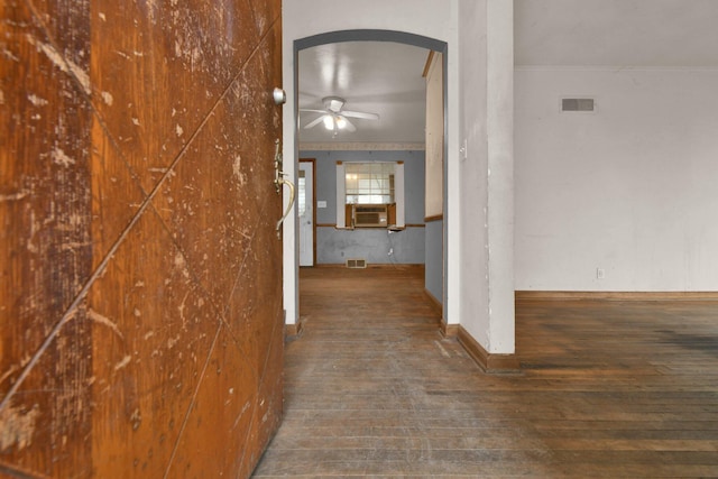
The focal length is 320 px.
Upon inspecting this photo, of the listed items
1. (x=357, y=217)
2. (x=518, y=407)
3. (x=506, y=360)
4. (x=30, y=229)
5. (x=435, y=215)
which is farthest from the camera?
(x=357, y=217)

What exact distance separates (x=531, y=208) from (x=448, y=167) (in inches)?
73.2

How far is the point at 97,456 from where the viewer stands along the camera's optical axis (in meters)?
0.46

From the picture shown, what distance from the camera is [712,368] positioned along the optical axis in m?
1.86

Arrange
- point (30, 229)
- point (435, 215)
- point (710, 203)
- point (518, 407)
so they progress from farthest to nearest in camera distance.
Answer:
point (710, 203) > point (435, 215) > point (518, 407) > point (30, 229)

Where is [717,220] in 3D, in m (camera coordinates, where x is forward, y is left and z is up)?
(3.66, -4.16, 0.22)

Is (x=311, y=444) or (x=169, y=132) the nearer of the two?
(x=169, y=132)

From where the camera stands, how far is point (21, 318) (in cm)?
37

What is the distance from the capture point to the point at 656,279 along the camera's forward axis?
144 inches

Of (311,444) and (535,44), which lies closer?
(311,444)

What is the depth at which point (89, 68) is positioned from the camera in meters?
0.45

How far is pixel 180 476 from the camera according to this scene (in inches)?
25.6

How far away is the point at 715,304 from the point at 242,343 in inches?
193

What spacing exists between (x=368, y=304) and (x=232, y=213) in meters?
2.74

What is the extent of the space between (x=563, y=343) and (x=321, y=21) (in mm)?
3007

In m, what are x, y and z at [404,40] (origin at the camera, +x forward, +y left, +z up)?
(2.53, -0.36, 1.59)

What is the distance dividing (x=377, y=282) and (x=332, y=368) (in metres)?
3.05

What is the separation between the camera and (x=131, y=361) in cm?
53

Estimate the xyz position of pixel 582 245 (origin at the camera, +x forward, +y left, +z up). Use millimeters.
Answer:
(3703, -2627, -66)

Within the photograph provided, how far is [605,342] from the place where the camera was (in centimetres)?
229

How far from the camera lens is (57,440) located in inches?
16.0

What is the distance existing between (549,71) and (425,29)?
2139 millimetres

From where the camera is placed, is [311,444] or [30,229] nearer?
[30,229]
